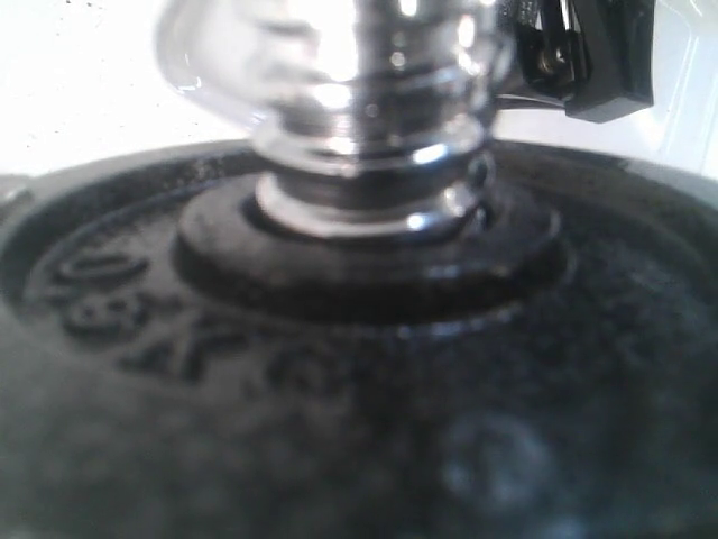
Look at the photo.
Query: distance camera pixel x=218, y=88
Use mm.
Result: 242 mm.
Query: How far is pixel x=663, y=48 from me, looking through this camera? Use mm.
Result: 306 mm.
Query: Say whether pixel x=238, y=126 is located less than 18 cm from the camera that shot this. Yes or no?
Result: No.
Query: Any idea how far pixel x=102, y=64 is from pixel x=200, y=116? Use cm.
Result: 4 cm.
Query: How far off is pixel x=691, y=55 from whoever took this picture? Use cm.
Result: 31 cm.
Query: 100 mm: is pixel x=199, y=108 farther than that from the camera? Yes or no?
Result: Yes.
